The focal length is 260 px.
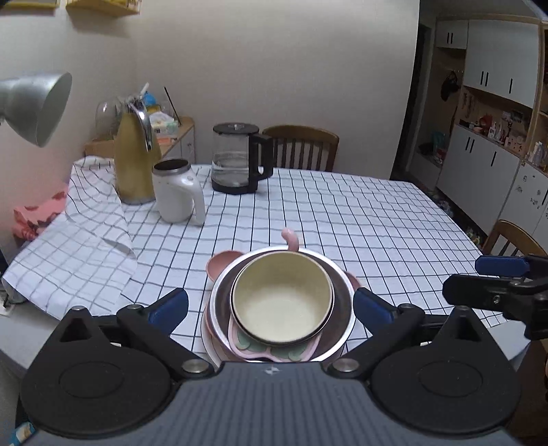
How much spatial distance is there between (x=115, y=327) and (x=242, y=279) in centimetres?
22.0

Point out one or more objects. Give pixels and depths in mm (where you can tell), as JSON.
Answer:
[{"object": "glass kettle", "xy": [236, 158]}, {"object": "checked tablecloth", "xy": [343, 213], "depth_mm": 676}, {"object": "yellow thermos", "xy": [134, 165], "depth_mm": 566}, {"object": "steel bowl", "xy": [343, 285], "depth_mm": 336}, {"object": "pink eared plate", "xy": [219, 264]}, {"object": "cream bowl", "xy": [281, 302], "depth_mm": 312}]

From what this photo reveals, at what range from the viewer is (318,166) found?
4.977 feet

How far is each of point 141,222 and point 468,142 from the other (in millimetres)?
2820

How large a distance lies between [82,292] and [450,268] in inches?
30.56

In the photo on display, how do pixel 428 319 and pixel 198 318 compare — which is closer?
pixel 428 319

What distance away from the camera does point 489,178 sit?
1690 mm

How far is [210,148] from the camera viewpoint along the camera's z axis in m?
1.439

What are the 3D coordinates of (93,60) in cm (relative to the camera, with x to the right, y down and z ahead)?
(-74.2, -69.7, 69.5)

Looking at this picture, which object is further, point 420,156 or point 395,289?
point 420,156

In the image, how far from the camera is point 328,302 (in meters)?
0.272

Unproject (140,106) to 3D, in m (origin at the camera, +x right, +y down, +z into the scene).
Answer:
(-0.317, -0.293, 0.510)

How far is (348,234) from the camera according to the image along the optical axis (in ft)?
1.967

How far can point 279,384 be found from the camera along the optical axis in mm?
52

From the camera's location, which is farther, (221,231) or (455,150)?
(455,150)

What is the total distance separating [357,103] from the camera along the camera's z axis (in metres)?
1.329

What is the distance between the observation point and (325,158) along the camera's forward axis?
1.498m

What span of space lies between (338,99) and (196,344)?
4.688 ft
